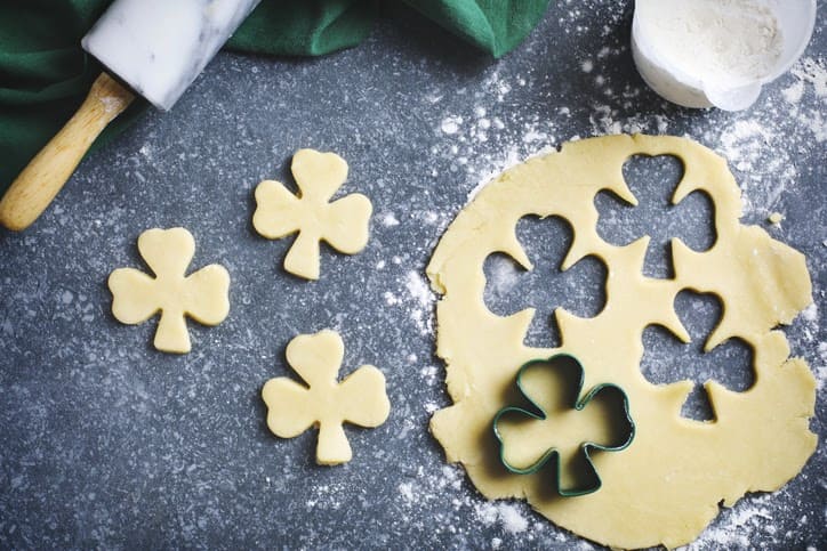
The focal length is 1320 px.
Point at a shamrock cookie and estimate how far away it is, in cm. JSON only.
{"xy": [312, 212], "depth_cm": 70.8}
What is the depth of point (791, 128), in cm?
72.7
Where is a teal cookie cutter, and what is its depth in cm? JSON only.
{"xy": [545, 415], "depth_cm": 69.5}
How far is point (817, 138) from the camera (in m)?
0.73
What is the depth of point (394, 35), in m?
0.72
